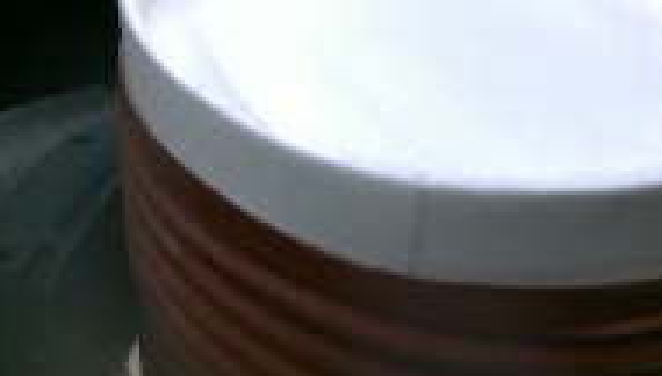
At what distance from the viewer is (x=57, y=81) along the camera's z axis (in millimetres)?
1368

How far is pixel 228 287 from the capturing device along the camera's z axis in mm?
62

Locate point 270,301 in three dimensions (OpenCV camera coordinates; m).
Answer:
(-0.005, 0.009, 0.060)

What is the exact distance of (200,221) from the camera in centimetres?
6.2

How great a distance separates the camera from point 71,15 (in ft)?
4.242

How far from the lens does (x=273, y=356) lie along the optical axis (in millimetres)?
63

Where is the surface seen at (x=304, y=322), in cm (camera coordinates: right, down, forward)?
(-0.2, 1.0, 6.0)

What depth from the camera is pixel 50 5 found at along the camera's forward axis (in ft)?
4.145

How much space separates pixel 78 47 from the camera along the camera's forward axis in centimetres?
133.9

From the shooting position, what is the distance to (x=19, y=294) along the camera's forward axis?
0.225 ft

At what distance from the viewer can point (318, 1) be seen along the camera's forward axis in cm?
8.0
